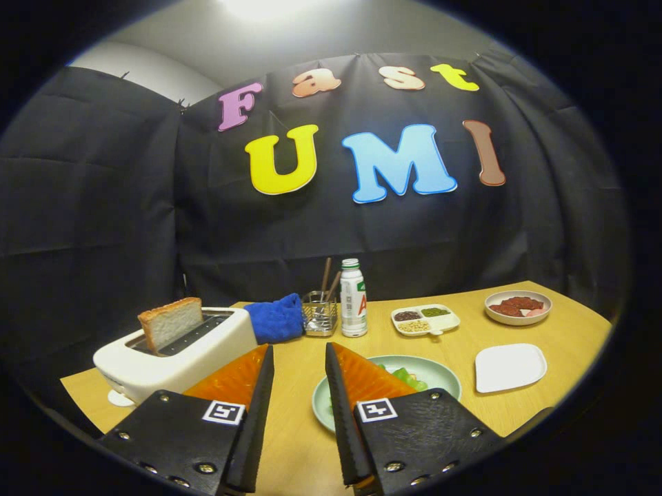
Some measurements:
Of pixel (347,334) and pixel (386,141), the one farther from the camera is pixel (386,141).
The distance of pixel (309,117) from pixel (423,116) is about 44 centimetres.
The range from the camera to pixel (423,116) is 66 centimetres.
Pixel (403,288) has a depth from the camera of 73 centimetres.
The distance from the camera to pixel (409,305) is 66 centimetres.
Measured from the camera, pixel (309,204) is 77 centimetres away.
